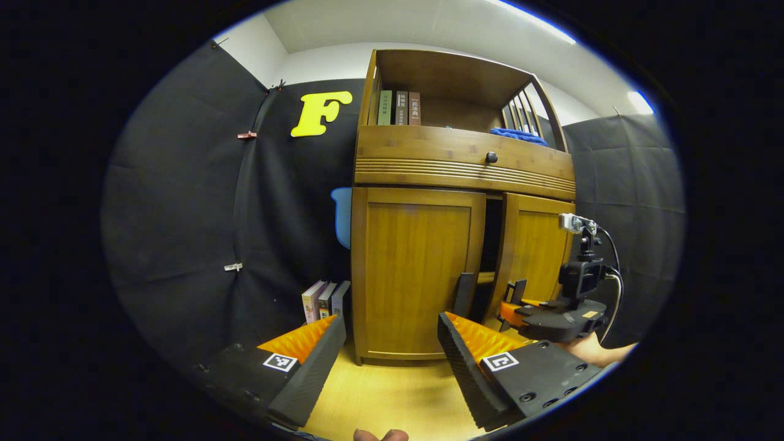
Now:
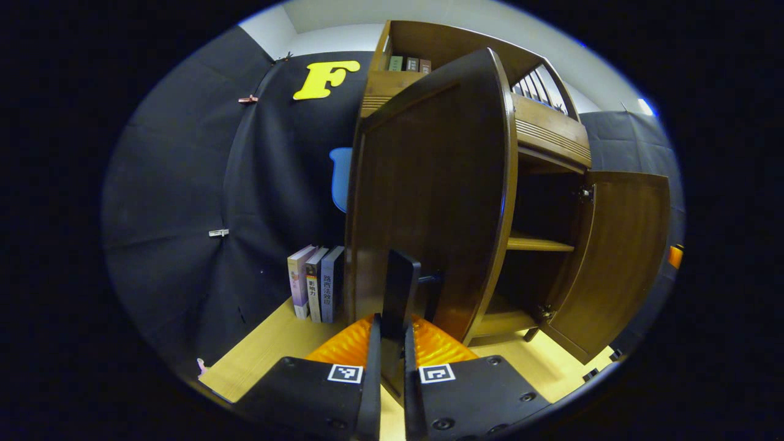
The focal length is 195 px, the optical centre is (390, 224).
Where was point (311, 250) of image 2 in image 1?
[321, 285]
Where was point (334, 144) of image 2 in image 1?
[334, 184]
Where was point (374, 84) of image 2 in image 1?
[363, 143]
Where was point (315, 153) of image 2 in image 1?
[317, 191]
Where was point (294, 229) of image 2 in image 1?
[304, 264]
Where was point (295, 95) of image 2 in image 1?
[292, 132]
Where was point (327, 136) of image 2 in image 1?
[327, 175]
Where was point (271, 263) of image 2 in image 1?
[284, 293]
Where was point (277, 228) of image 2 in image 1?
[287, 262]
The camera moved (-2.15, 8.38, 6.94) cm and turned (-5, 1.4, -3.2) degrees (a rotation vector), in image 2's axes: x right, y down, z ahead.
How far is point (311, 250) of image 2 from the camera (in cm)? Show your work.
In image 1: (321, 285)
Lens distortion: too large to triangulate
Depth by eye ≈ 58.7 cm
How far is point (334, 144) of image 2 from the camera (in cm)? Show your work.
In image 1: (334, 184)
Lens distortion: too large to triangulate
Depth by eye ≈ 71.6 cm
